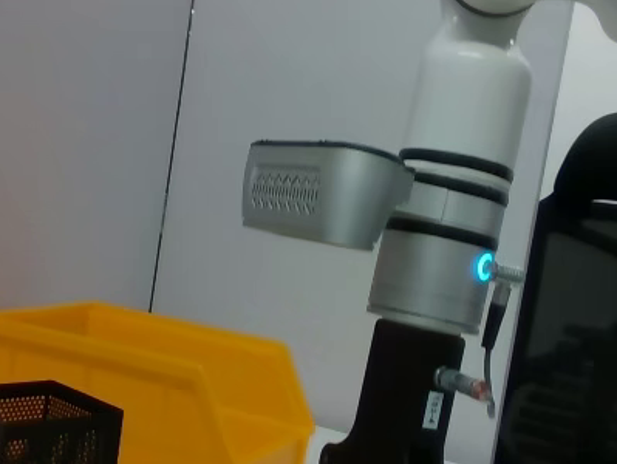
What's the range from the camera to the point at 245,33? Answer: 101.8 cm
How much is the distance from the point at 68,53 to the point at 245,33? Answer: 26.1 cm
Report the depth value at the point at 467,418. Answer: 94.2 cm
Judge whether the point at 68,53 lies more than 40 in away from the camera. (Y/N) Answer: N
